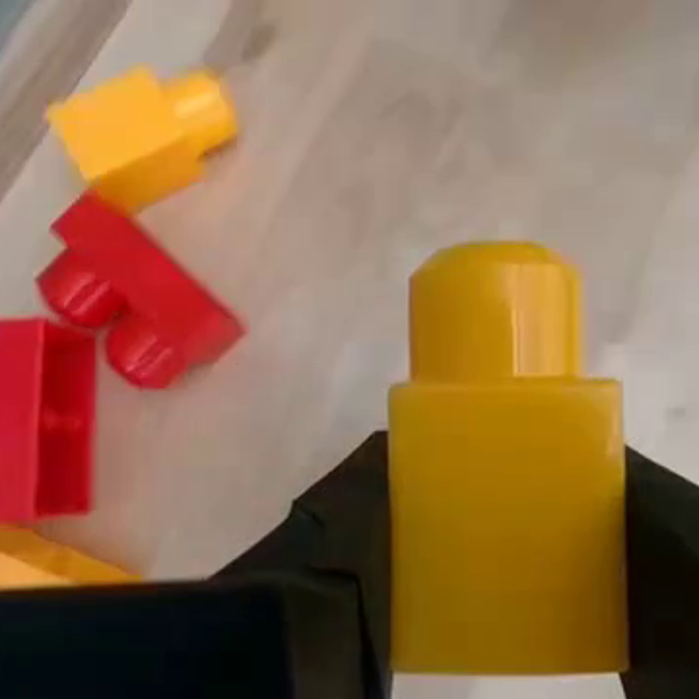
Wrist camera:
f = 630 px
If you nudge a selection box from the red block at pixel x=16, y=377 to the yellow-orange block at pixel x=140, y=125 on this image using arrow keys, do you press right or left?
1) right 2) left
Answer: 1
Once the picture is given a quarter turn to the right, is the red block at pixel x=16, y=377 positioned higher or lower than the yellow-orange block at pixel x=140, y=125?
1) higher 2) lower
Answer: 1
